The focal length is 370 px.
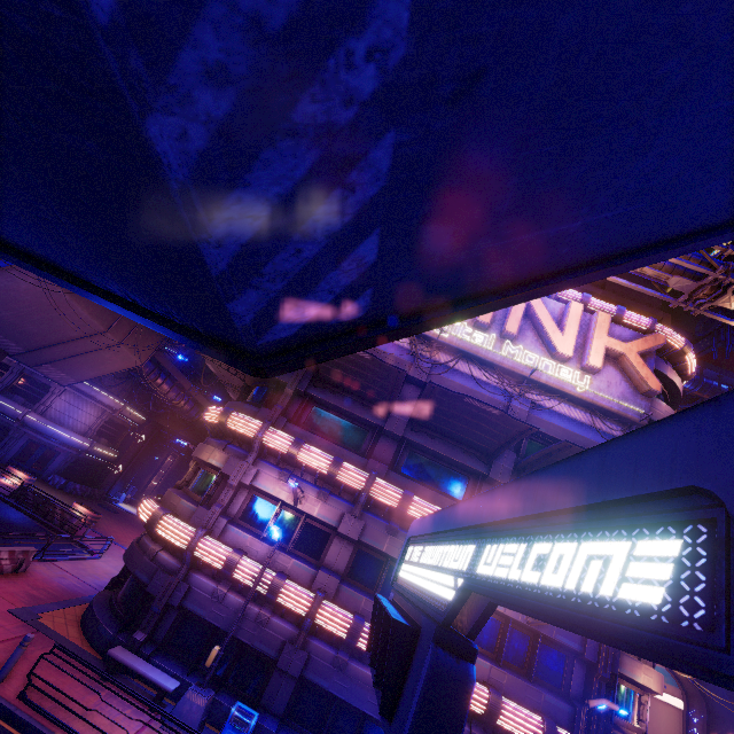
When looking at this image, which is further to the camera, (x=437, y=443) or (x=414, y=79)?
(x=437, y=443)

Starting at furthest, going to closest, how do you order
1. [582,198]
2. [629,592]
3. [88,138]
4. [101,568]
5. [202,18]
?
1. [101,568]
2. [582,198]
3. [88,138]
4. [629,592]
5. [202,18]

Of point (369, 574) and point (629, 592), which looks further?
point (369, 574)

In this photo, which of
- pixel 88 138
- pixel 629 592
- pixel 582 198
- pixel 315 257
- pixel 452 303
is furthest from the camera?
pixel 452 303

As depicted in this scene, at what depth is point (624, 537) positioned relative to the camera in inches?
45.9

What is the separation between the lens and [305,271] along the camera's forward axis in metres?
1.70

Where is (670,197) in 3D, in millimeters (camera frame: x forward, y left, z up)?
(2287, -1890, 1054)

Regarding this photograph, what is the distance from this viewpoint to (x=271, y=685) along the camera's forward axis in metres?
12.9

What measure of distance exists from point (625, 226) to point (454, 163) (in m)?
1.64

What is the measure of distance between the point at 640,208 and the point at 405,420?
15.0m

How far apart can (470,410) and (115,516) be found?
3623 cm

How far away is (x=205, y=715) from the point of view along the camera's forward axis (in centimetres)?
1146

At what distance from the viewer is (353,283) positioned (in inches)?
75.2

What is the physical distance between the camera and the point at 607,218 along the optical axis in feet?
7.33

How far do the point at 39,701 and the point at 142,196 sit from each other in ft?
48.0

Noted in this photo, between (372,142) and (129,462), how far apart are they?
166 ft

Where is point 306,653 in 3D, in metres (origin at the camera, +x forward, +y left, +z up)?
(12.91, 2.12, -10.07)

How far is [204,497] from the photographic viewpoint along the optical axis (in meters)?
15.3

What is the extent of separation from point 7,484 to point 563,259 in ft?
125

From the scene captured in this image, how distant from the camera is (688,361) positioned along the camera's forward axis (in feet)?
65.3

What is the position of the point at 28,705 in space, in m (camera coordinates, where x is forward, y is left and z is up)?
(9.22, 8.51, -8.51)

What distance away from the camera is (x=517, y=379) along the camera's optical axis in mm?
17797

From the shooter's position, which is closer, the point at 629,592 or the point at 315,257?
the point at 629,592
